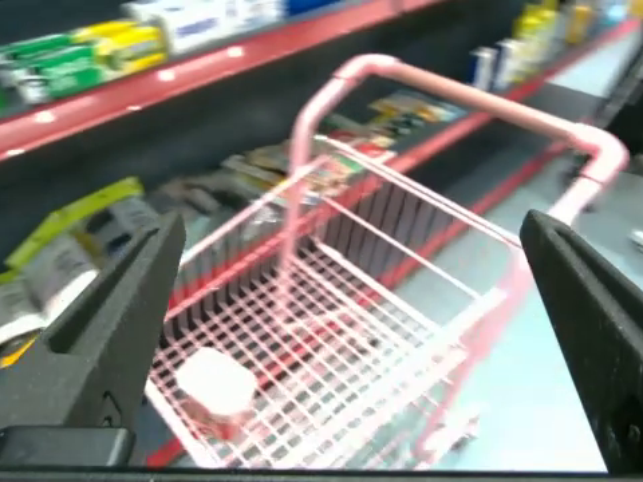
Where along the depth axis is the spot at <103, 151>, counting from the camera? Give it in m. Approximately 0.927 metres
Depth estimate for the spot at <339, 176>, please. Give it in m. Approximately 1.083 metres
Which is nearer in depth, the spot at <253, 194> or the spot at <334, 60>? The spot at <253, 194>
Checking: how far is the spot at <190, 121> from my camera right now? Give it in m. Approximately 1.035 metres
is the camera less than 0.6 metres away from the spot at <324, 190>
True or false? False
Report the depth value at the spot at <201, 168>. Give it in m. Approximately 1.102 metres
